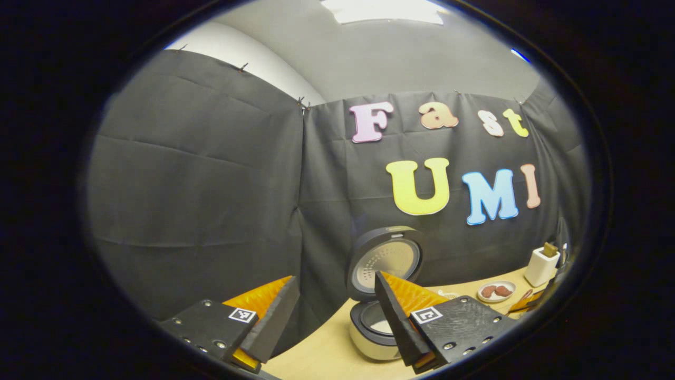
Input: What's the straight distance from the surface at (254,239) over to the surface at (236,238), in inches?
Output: 4.2 inches.
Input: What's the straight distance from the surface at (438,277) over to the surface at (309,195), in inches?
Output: 37.8 inches.
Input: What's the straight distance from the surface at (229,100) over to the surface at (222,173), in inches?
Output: 19.6 inches.
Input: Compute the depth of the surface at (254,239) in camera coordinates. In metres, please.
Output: 0.728 metres.
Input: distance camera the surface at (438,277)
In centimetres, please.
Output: 69.1 centimetres.
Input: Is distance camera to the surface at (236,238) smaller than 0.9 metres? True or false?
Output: True.
